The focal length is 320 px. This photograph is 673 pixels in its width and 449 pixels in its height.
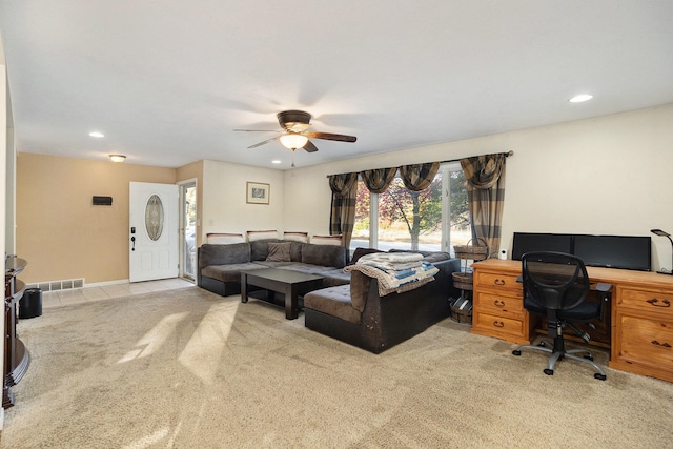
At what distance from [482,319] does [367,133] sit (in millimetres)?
2568

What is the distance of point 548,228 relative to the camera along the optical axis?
370 cm

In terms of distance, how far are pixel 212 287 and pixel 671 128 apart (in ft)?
19.8

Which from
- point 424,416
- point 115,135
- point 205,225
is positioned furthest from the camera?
point 205,225

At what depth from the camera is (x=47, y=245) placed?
5535 millimetres

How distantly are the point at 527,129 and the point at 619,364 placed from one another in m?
2.56

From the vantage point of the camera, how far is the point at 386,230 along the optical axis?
5395 mm

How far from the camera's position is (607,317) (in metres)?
3.21

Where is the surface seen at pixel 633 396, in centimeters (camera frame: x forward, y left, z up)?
(228, -210, -122)

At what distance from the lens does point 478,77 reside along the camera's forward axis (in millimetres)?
2514

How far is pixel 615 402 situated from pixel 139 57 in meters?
4.05

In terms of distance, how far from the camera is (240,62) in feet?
7.49

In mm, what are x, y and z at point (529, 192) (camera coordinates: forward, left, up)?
(3824, -2286, 374)

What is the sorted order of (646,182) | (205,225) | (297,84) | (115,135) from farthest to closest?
(205,225) > (115,135) > (646,182) > (297,84)

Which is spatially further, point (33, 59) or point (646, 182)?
point (646, 182)

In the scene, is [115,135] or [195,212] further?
[195,212]

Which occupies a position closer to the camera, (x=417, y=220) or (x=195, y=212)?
(x=417, y=220)

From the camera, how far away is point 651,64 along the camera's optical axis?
7.51ft

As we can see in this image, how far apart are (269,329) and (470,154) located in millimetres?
3370

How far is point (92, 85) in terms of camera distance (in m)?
2.68

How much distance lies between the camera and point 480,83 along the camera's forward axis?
2.63 metres

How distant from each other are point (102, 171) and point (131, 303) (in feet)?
9.40

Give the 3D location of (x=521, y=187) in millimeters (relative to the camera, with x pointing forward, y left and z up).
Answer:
(3891, -2224, 444)
